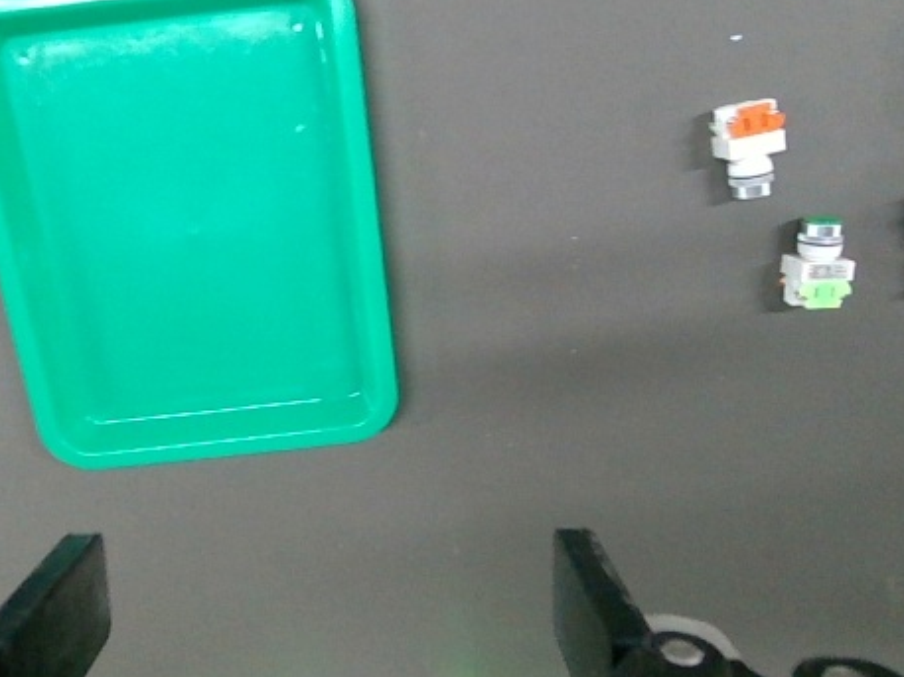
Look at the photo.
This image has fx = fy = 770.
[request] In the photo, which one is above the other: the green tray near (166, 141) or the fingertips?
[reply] the green tray near (166, 141)
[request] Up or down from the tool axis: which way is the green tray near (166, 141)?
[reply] up
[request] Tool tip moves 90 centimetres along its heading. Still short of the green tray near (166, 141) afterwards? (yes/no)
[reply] no
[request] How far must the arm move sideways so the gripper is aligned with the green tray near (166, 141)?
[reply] left 138 millimetres
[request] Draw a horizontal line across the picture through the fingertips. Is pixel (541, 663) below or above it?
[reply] below
